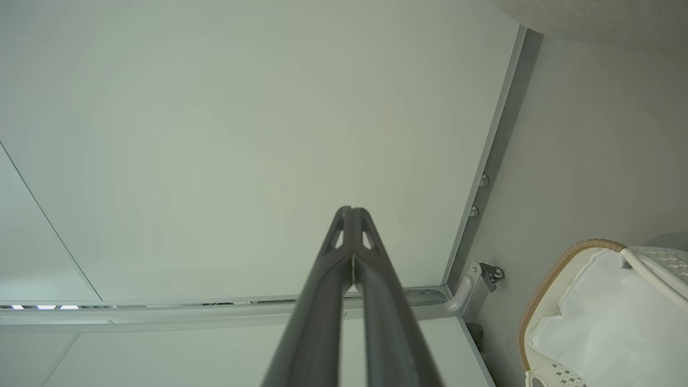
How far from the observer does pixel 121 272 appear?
766 millimetres

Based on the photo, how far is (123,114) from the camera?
0.552 meters

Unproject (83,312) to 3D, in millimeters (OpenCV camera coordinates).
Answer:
(-770, 351, 741)

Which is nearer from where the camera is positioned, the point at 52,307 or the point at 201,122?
the point at 201,122

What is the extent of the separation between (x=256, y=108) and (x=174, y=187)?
0.295 metres

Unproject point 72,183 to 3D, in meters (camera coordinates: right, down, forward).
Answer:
(-0.659, -0.025, 0.613)

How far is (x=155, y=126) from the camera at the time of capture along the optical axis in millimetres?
574

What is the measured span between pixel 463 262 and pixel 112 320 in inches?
44.44

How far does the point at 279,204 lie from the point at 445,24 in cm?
56.7

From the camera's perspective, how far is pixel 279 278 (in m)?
0.847

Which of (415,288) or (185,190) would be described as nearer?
(185,190)

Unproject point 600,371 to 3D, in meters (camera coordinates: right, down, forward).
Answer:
(0.410, 0.283, 0.393)

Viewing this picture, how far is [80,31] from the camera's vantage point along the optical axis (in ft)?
1.541

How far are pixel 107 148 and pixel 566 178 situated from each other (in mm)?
999

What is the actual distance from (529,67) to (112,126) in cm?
96.5

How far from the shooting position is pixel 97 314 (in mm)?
744

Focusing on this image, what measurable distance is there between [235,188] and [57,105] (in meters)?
0.404

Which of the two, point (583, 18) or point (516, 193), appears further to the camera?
point (516, 193)

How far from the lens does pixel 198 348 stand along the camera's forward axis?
698 mm

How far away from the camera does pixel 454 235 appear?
829 mm

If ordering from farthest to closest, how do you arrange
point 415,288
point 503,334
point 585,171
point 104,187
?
point 415,288
point 503,334
point 104,187
point 585,171

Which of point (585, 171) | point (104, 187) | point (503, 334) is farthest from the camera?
point (503, 334)

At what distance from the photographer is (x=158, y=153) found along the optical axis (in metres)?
0.605
